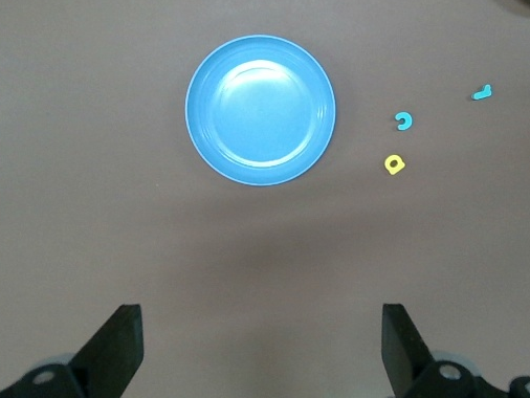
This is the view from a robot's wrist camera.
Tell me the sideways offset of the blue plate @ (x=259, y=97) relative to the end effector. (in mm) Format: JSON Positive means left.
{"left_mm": 31}
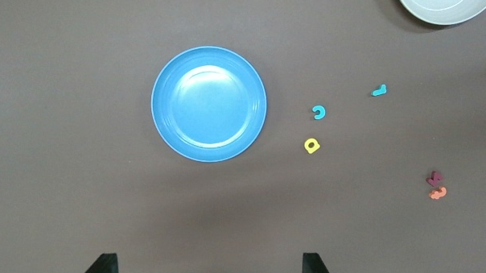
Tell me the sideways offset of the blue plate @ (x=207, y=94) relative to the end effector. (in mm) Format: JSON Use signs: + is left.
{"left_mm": 31}
